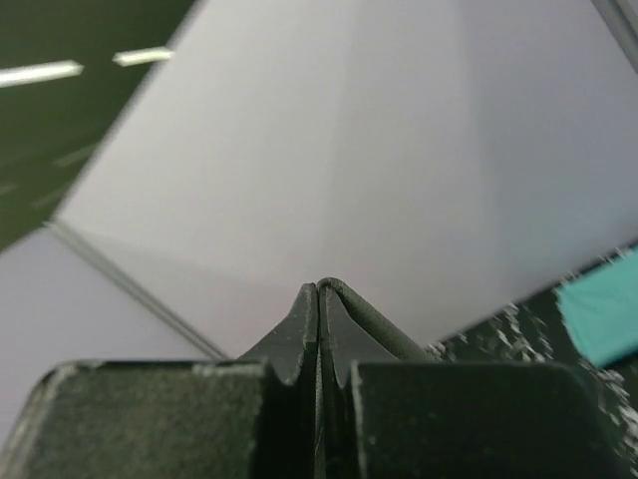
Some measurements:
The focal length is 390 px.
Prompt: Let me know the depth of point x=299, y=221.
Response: About 90.3 centimeters.

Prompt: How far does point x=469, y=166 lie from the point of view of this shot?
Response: About 78.1 centimeters.

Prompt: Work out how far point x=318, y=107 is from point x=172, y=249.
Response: About 53.0 centimeters.

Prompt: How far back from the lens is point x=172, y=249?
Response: About 100.3 centimeters.

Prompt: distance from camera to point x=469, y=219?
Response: About 84.1 centimeters.

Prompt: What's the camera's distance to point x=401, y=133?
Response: About 76.6 centimeters.

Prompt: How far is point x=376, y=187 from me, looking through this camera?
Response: About 83.3 centimeters.

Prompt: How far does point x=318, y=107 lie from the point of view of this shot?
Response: About 76.0 centimeters.

